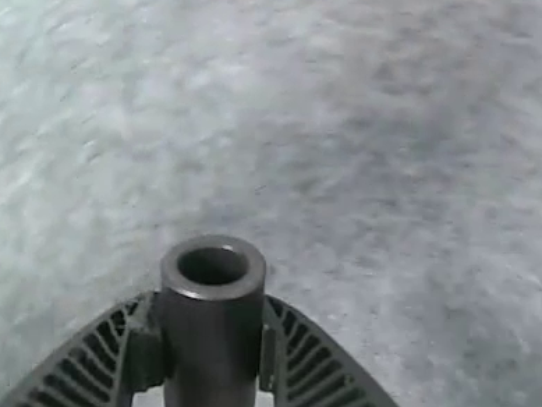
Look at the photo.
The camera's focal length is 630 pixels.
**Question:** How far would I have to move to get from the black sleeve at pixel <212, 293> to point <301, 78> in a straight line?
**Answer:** 17.5cm.

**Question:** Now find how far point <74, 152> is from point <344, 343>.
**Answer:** 14.3cm.

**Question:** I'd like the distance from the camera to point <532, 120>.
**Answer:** 24.6cm.

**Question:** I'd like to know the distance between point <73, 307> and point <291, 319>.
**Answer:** 14.3cm.

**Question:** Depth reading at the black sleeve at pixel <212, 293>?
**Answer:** 11.2cm.

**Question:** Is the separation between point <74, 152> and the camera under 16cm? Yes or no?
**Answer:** No.

